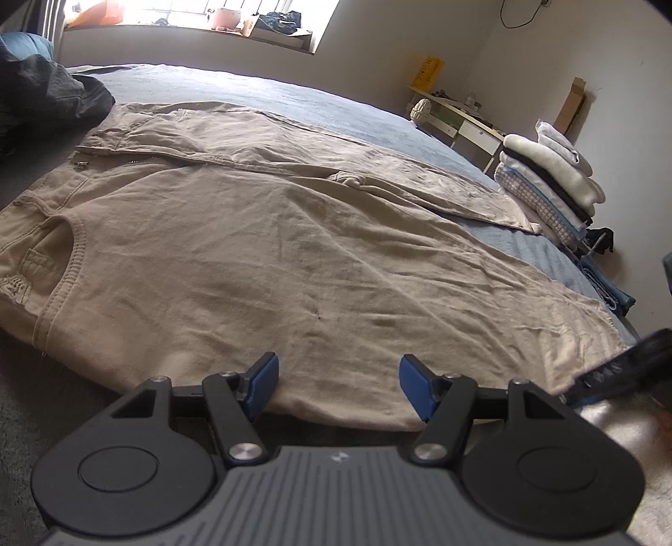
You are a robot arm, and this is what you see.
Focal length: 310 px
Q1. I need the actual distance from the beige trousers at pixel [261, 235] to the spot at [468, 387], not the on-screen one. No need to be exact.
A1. Approximately 0.18m

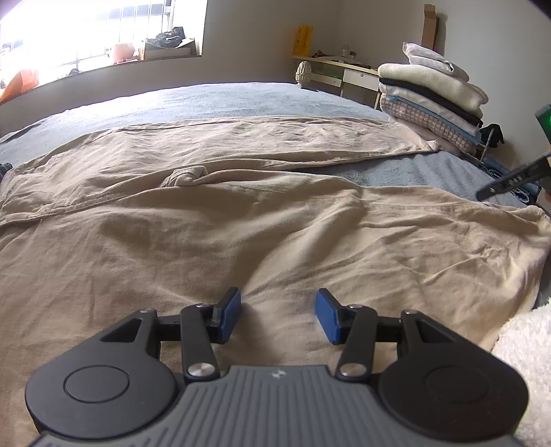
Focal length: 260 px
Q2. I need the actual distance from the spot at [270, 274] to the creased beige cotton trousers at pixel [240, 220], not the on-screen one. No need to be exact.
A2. Approximately 0.06m

